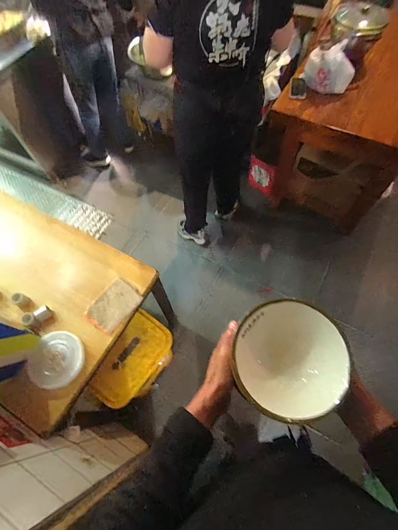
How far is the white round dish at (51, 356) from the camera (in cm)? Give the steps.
Opposite edges: (27, 360), (85, 360)
Physical size ≈ 18.1 cm
Size in the image = 85 - 27 = 58 px
Focal length ≈ 270 px
Depth = focal length * physical size / size in the image = 270 * 18.1 / 58 = 84.3 cm
